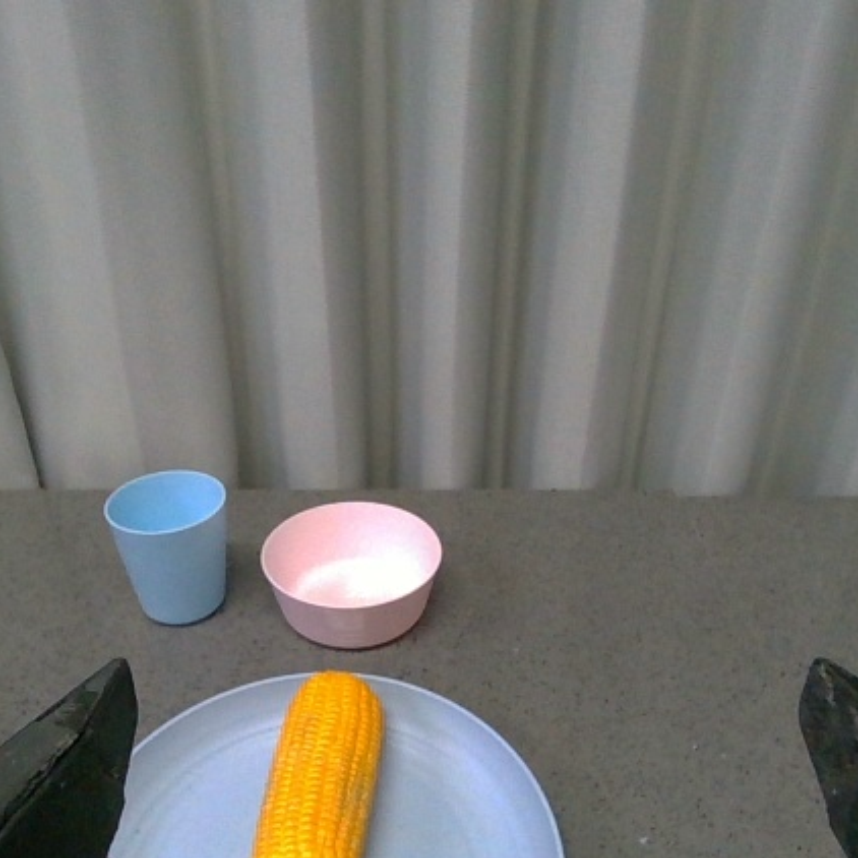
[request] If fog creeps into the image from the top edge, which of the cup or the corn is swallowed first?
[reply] The cup.
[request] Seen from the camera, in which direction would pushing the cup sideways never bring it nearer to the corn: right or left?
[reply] Left.
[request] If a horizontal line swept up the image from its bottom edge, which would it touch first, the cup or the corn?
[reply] The corn.
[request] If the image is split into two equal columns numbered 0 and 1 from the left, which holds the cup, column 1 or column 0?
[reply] Column 0.
